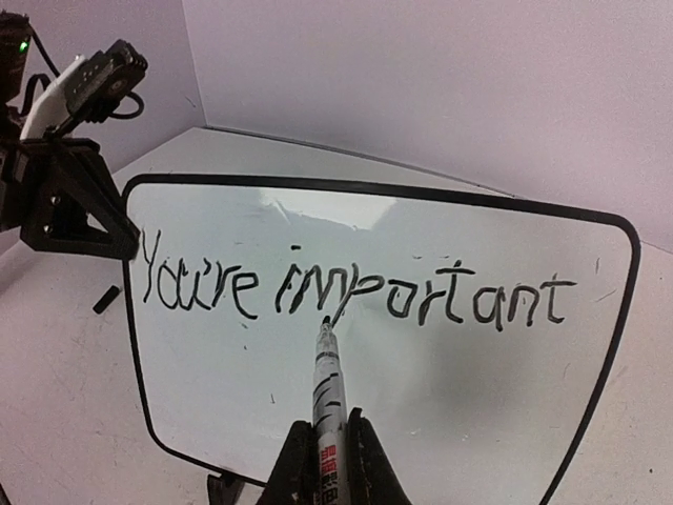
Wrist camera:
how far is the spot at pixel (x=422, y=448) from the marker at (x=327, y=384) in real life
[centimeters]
Looks like 11.9 cm.
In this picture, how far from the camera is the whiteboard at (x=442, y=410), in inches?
Estimated at 6.9 in.
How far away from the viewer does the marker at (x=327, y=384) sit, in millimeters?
It's about 106 mm away.
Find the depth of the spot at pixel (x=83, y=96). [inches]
It's about 6.5 in away.
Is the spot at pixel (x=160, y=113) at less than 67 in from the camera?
yes
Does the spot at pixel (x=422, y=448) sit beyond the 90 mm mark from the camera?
yes
